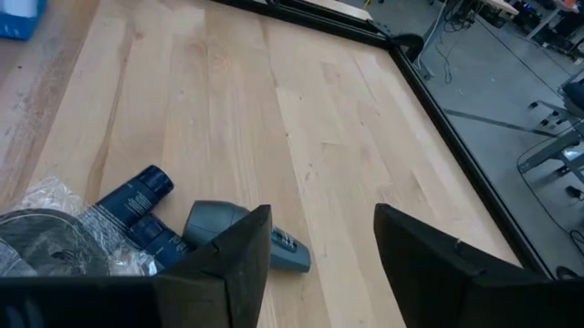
Operator: Question for the scene: gripper goes 160 millimetres ahead in its facing direction — is the blue bin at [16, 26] still beyond it? Format: JSON
Robot: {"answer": true}
Operator: How far laterally do the gripper fingers have to travel to be aligned with the blue bin? (Unit: millimeters) Roughly is fine. Format: JSON Use signs: + is right.
Robot: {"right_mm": -291}
Operator: How far above or below the gripper's pointing line does the blue bin sit in the in-hand camera? (Unit: millimeters) Roughly is fine. Format: JSON Count down as positive.
Robot: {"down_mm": -83}
